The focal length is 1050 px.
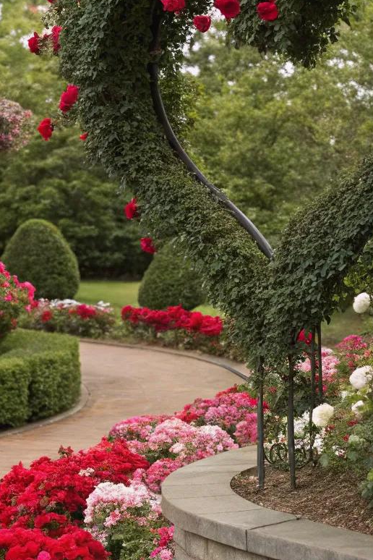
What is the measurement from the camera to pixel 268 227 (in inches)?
599

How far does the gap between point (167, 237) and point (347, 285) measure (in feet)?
3.04

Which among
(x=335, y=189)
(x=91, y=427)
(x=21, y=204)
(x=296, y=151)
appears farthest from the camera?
(x=21, y=204)

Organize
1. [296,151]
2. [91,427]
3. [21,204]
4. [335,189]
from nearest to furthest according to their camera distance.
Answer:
1. [335,189]
2. [91,427]
3. [296,151]
4. [21,204]

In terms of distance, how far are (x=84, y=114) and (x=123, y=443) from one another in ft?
7.38

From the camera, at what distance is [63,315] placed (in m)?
16.3

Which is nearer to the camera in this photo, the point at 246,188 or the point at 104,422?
the point at 104,422

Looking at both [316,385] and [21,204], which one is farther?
[21,204]

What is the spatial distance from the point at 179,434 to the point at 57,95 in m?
15.8

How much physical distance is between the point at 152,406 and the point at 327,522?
266 inches

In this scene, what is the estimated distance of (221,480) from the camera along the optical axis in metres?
4.73

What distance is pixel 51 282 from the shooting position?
1887 centimetres

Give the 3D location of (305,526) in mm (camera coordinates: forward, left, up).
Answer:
(3772, -417, -862)

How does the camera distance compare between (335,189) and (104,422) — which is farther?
(104,422)

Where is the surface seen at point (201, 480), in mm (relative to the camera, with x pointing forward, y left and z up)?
(4750, -65, -885)

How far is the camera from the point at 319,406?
14.4 ft

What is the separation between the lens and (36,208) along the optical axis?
73.1 feet

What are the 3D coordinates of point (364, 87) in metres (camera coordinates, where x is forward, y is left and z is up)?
(15.13, -2.58, 2.77)

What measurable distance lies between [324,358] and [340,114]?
8.44m

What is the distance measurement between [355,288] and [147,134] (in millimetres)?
1264

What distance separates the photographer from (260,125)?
15943 mm

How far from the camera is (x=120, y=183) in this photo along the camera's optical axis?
4.94m

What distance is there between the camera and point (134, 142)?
16.1 feet
